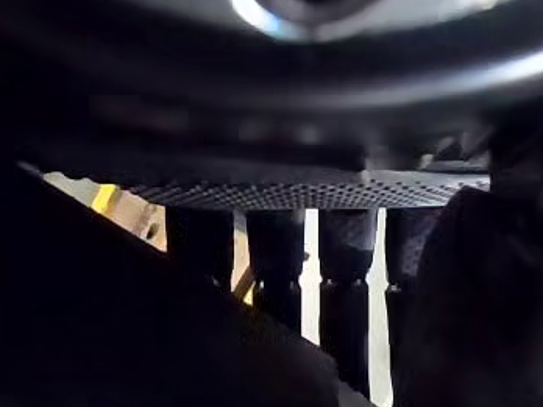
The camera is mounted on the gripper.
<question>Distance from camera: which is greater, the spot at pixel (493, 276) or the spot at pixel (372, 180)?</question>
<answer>the spot at pixel (372, 180)</answer>
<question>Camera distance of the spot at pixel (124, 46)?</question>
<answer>roughly 5.3cm</answer>
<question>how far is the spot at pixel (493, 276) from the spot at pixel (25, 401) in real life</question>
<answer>roughly 5.6cm</answer>
